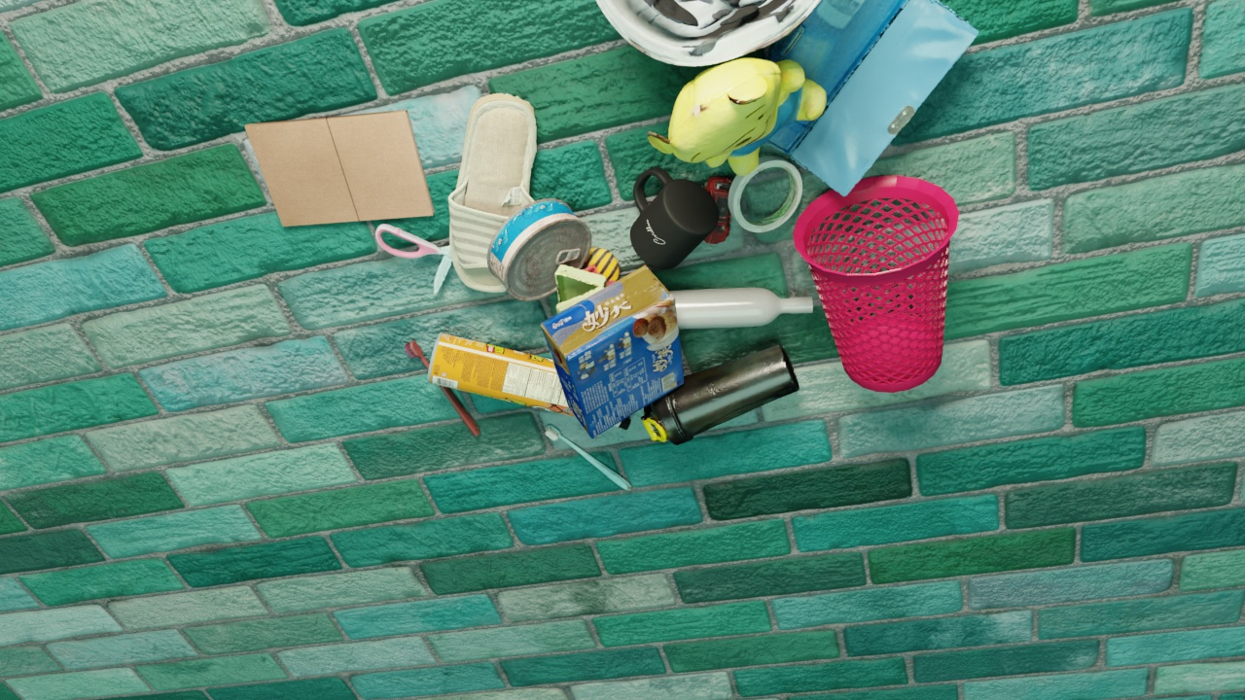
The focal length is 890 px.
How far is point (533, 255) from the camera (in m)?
1.100
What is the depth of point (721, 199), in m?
1.102
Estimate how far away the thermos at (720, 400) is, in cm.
125.9
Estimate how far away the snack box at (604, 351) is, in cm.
115.6
